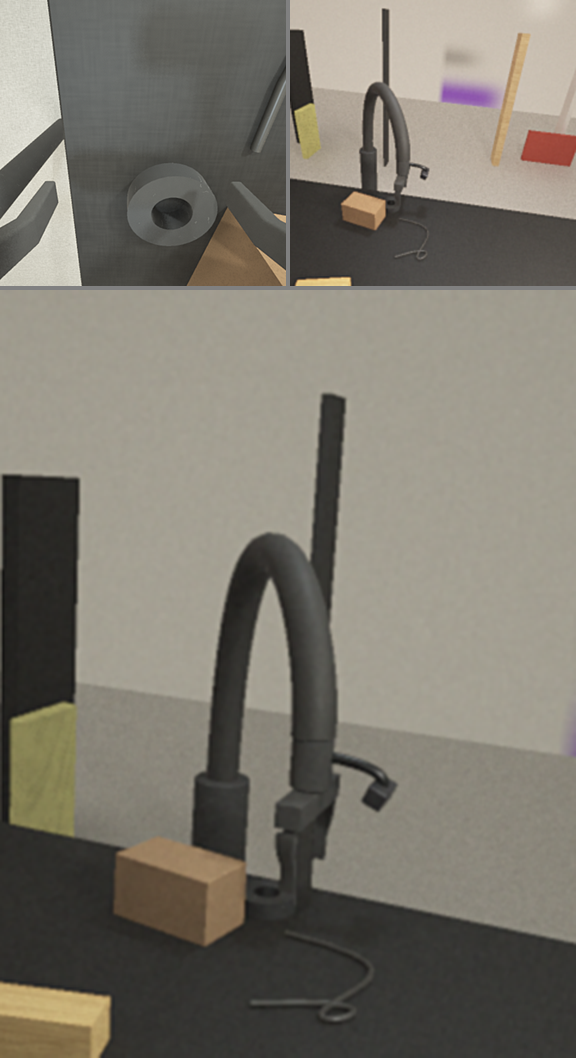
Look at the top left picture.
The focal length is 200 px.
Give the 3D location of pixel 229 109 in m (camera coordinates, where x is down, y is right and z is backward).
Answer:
(-0.024, 0.060, -0.144)

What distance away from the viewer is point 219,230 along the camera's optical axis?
18.3 cm

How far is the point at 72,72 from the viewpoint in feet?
0.413

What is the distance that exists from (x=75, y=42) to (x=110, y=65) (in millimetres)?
25

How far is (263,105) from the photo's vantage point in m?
0.145

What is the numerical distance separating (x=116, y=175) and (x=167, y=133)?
0.053 meters

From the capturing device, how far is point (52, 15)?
0.113 meters

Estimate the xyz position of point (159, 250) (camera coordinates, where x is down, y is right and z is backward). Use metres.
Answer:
(0.106, 0.016, -0.197)

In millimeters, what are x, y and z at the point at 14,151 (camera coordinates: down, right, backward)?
(49, -734, -1059)

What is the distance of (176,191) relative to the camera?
146mm

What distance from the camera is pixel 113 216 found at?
0.579 ft

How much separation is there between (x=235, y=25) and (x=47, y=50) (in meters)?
0.969

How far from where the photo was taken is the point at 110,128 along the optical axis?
143 mm

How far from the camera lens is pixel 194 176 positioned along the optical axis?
0.149m

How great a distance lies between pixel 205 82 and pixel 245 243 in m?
0.119

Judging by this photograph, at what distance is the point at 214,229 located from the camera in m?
0.189
